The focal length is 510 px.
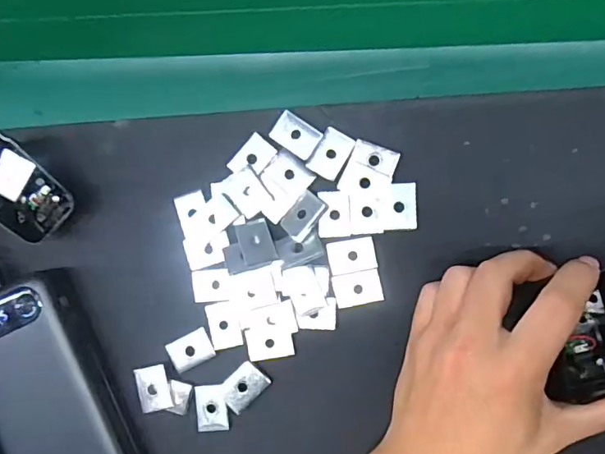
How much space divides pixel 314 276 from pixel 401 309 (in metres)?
0.056

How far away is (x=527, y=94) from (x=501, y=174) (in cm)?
5.0

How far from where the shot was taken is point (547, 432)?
0.809ft

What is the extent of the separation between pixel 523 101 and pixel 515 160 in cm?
3.5

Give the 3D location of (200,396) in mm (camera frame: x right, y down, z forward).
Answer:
(-63, 106, 321)

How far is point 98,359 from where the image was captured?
0.332 m

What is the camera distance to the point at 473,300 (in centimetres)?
26.0

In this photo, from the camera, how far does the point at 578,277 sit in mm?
233

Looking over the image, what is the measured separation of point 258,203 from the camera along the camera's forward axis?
1.029ft

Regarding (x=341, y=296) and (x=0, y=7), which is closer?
(x=341, y=296)

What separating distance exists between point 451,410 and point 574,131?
17.5 centimetres

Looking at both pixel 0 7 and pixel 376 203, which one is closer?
pixel 376 203

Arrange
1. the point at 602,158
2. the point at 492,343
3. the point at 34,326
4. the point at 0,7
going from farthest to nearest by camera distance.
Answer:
1. the point at 0,7
2. the point at 34,326
3. the point at 602,158
4. the point at 492,343

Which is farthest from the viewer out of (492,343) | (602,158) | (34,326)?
(34,326)

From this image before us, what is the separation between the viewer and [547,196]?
292mm

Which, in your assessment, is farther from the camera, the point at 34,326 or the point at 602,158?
the point at 34,326

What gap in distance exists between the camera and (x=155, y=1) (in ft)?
1.199

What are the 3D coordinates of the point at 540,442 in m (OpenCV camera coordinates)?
(0.118, 0.107, 0.245)

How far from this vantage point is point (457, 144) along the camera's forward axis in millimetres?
299

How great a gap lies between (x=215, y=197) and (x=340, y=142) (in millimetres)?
84

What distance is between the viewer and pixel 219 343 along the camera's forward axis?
1.043 ft

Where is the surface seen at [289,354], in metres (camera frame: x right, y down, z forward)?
(-0.008, 0.078, 0.311)

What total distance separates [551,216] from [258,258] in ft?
0.575
